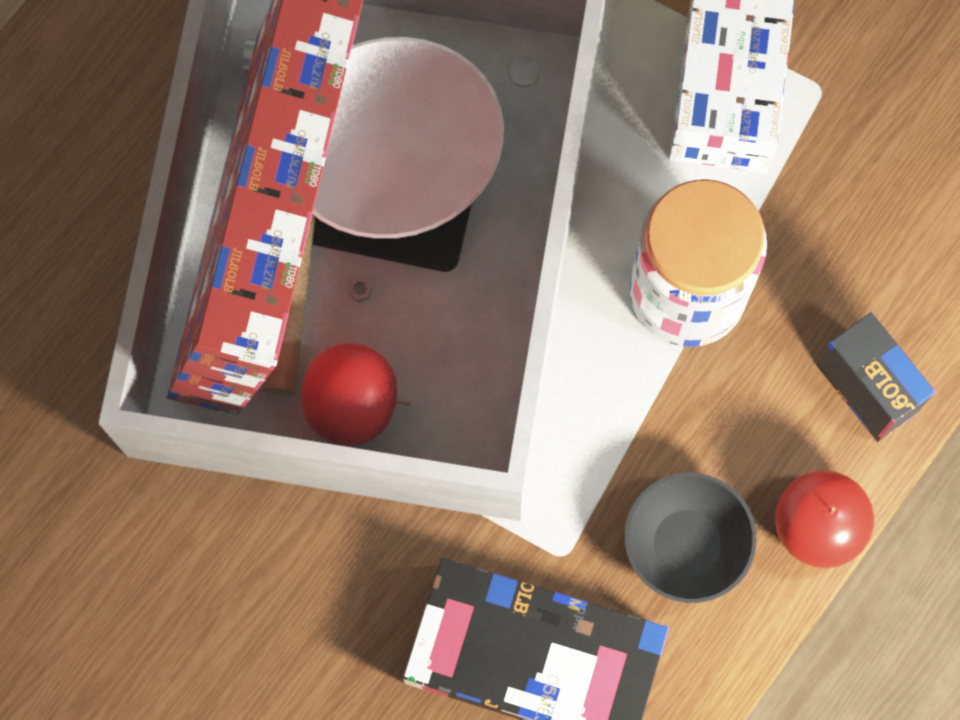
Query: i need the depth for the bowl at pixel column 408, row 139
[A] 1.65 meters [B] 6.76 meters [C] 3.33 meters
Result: [A]
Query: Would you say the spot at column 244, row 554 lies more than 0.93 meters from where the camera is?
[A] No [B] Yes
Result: [B]
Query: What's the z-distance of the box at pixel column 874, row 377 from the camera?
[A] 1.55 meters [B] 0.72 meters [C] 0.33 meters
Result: [A]
